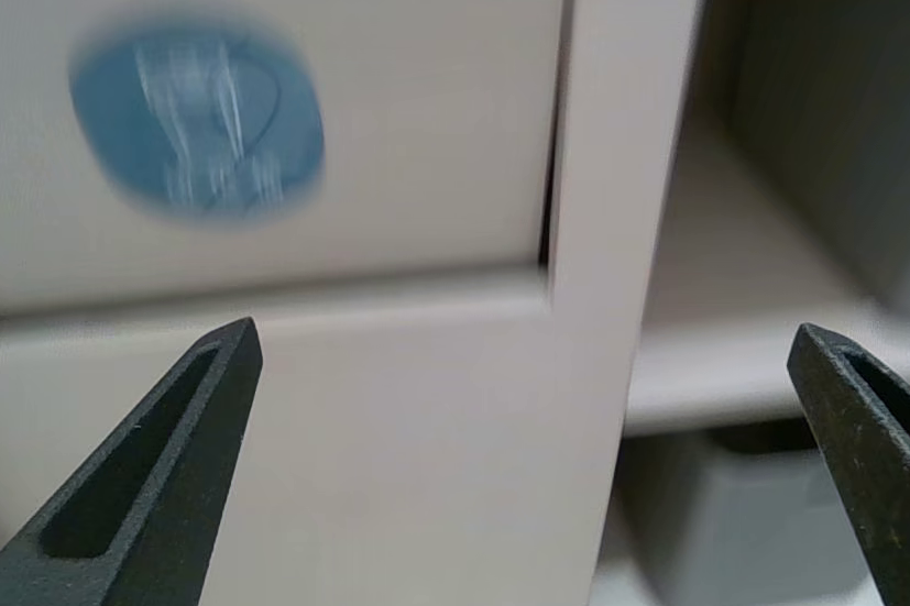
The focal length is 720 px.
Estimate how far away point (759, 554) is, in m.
0.671
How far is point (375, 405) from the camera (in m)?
0.419
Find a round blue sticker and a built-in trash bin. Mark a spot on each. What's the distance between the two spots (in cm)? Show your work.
Round blue sticker: pixel (189, 91), depth: about 28.7 cm
Built-in trash bin: pixel (727, 495), depth: about 59.0 cm
Offset in the image plane: about 39.2 cm
Depth offset = 59.0 - 28.7 = 30.3 cm
Total distance = sqrt(offset in the image plane^2 + depth offset^2) = sqrt(39.2^2 + 30.3^2) = 49.5 cm
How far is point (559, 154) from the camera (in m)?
0.326
